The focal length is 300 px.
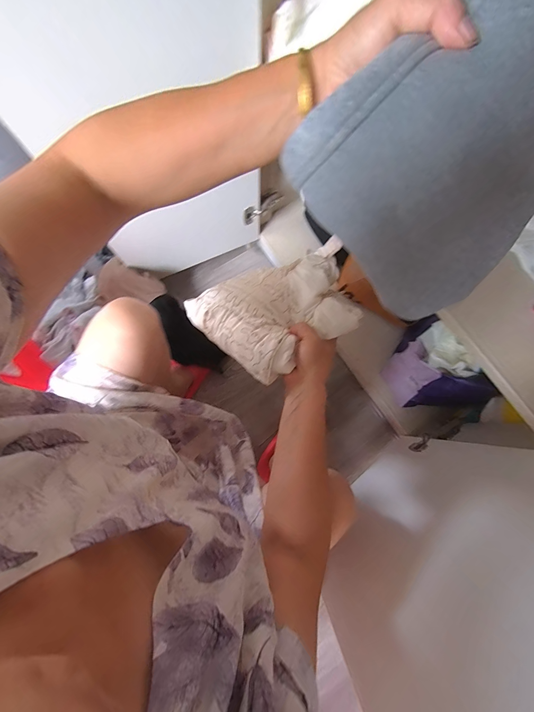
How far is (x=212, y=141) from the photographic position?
232mm

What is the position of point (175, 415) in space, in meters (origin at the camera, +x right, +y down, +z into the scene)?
(-0.165, 0.106, 0.542)

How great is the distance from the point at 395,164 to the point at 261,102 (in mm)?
114

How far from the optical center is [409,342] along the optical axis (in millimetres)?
668

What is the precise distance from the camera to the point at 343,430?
2.872 ft

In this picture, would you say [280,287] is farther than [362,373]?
No

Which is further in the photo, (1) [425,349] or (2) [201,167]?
(1) [425,349]

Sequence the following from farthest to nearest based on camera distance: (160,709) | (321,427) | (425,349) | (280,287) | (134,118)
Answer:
(425,349) → (280,287) → (321,427) → (134,118) → (160,709)

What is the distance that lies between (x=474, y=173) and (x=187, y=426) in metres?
0.541

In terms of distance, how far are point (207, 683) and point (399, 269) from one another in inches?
11.95

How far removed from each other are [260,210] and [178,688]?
83.3 centimetres

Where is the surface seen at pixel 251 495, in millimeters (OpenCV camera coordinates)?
(-23, 207, 450)

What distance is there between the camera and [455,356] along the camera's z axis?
0.612 meters

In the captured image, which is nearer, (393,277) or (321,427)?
(393,277)

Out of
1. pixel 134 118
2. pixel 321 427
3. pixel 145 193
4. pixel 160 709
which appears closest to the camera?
pixel 160 709

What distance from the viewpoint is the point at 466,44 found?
0.592ft

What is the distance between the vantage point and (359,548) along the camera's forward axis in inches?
18.74

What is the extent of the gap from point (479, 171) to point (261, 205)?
646mm

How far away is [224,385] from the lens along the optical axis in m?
0.866

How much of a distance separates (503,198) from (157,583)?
371 millimetres

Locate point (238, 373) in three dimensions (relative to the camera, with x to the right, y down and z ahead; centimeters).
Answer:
(-8.4, 5.0, 87.6)

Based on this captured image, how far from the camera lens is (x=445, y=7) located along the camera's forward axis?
0.571ft

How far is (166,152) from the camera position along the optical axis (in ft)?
0.751
